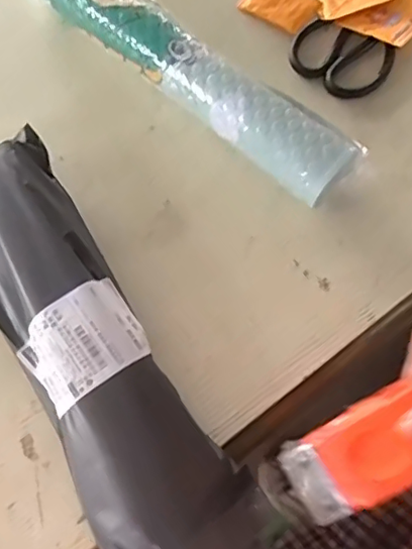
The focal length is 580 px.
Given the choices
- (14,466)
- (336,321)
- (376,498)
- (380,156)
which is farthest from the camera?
(380,156)

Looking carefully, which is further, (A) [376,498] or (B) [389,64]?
(B) [389,64]

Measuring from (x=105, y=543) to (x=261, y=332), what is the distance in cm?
21.6

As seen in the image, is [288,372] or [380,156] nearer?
[288,372]

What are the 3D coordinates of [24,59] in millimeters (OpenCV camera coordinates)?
(-196, -233, 619)

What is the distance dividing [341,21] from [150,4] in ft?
0.685

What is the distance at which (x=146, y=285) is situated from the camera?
537mm

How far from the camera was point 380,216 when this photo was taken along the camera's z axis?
0.552 meters

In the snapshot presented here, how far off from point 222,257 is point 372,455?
0.222 metres

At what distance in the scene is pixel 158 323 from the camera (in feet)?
1.713

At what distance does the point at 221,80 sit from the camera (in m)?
0.543

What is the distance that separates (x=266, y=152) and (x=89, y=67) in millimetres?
223

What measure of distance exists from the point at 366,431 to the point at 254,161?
0.886 ft

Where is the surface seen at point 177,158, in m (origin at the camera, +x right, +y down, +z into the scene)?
(-0.029, -0.116, 0.577)

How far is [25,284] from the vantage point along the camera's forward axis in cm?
47.0

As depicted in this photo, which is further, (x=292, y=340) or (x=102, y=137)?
(x=102, y=137)

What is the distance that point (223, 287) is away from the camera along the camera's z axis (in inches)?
21.18

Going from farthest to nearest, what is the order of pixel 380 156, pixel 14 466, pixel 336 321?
pixel 380 156 > pixel 336 321 > pixel 14 466

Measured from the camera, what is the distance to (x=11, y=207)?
483 millimetres

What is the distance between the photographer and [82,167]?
57.4 cm

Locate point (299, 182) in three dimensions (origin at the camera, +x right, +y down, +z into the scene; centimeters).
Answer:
(8.5, -8.4, 53.0)

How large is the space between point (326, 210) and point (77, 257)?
0.776 ft

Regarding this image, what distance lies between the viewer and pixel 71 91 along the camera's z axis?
0.605m
